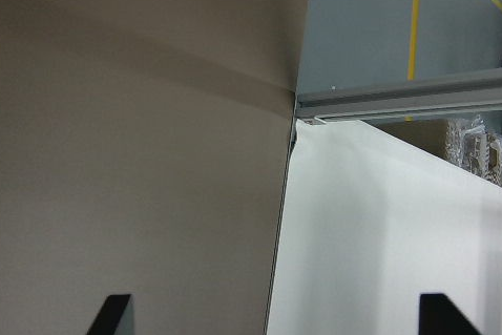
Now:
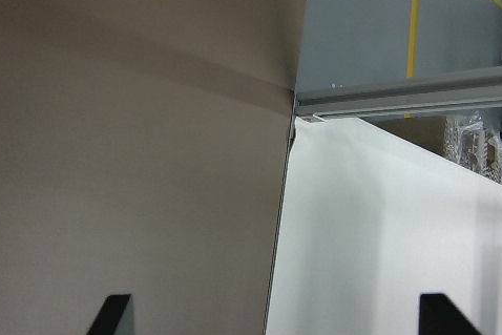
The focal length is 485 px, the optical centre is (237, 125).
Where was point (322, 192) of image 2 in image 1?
[324, 197]
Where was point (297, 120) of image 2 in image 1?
[298, 122]
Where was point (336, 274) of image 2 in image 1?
[338, 281]
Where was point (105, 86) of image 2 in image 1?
[98, 86]
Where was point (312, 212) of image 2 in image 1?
[313, 217]
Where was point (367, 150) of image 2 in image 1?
[369, 153]
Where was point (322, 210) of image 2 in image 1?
[324, 215]
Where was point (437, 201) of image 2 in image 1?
[441, 205]
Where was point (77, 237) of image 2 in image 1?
[67, 244]
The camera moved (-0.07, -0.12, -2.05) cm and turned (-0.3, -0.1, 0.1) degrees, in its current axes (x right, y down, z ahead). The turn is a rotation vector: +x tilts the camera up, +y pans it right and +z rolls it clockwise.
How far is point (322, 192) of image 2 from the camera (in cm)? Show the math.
In image 1: (324, 197)
Lens distortion: small
Corrected for the turn = (324, 197) rotated by (0.3, 0.1, -0.1) degrees = (325, 194)
Parallax in x = 325 − 322 = 3 px, too small to triangulate
Depth by eye ≈ 68.2 cm
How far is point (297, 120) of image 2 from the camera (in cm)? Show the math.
In image 1: (298, 122)
Lens distortion: small
Corrected for the turn = (298, 122) rotated by (0.3, 0.1, -0.1) degrees = (299, 119)
Parallax in x = 299 − 297 = 2 px, too small to triangulate
Depth by eye ≈ 66.0 cm
